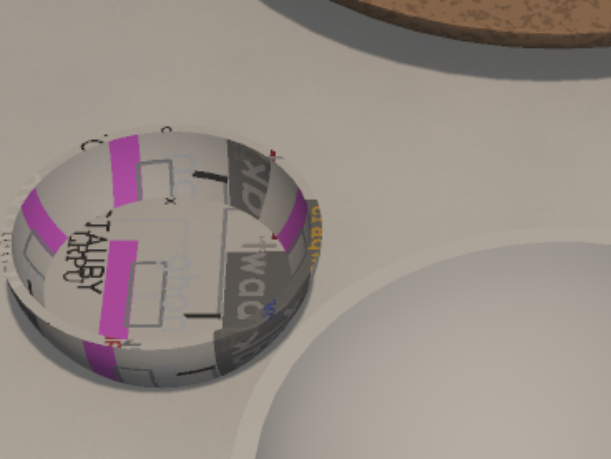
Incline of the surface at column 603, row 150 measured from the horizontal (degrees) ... 0
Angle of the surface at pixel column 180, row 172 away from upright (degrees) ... 21
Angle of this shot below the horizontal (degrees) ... 44
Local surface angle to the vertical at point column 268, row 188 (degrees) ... 17
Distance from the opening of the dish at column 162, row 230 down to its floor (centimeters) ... 1.2
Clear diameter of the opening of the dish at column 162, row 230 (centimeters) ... 4.9
